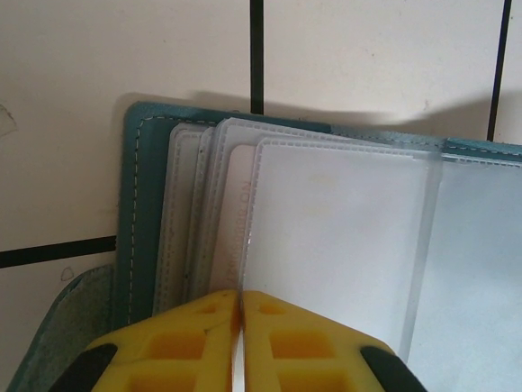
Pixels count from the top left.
For alignment with the teal card holder at (139,211), the direction of travel is left.
The z-distance from the camera to the teal card holder at (139,211) is 9 cm.
